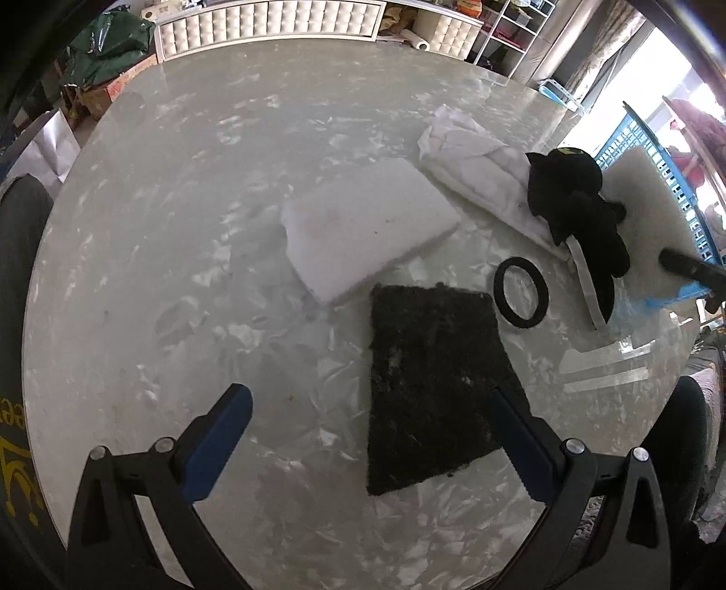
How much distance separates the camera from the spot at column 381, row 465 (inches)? 4.1 in from the camera.
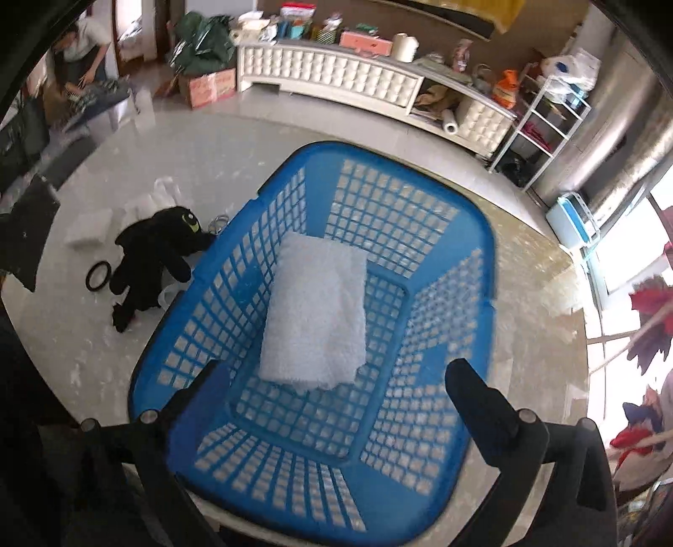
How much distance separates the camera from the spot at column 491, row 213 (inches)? 16.0 in from the camera.
